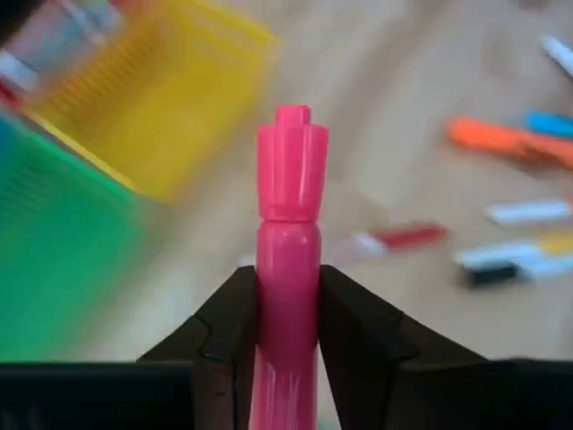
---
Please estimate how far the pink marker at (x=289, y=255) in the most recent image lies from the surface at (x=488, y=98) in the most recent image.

11.8 inches

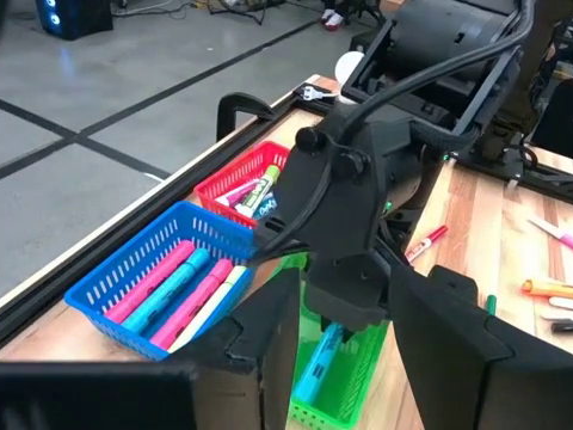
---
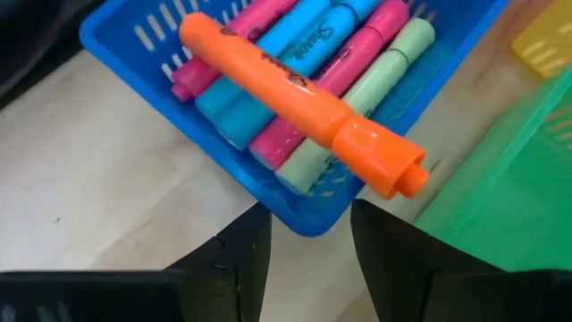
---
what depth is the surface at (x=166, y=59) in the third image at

5.5 inches

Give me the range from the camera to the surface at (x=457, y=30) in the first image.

13.8 inches

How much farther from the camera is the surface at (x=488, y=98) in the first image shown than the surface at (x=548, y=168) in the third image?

6.3 inches

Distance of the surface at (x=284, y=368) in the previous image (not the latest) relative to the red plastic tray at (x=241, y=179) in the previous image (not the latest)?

17.3 inches

